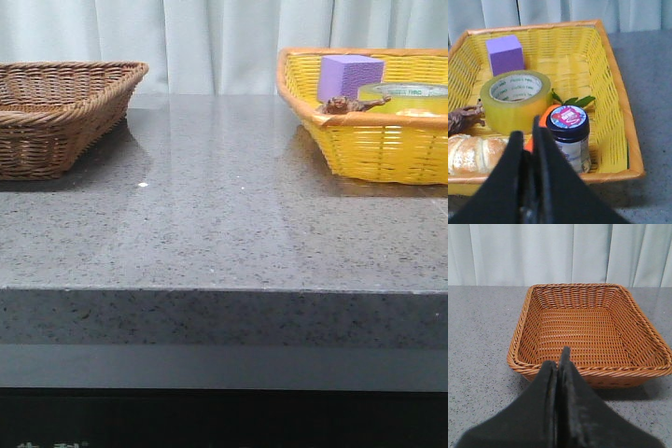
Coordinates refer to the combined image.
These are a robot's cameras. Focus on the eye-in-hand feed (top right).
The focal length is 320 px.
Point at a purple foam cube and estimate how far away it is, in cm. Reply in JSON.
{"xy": [505, 54], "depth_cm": 57.9}
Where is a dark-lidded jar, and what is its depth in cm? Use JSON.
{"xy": [570, 136], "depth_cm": 34.9}
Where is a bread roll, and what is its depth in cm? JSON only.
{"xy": [475, 154], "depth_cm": 37.1}
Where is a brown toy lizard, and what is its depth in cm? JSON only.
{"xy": [453, 120], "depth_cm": 43.8}
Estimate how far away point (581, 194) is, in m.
0.07
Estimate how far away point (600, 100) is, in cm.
48.3
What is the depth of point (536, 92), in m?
0.52
